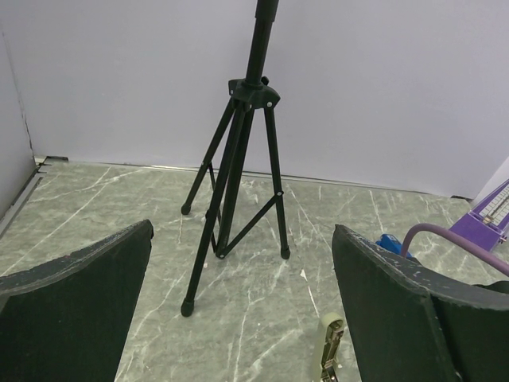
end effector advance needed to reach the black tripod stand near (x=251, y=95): 240 millimeters
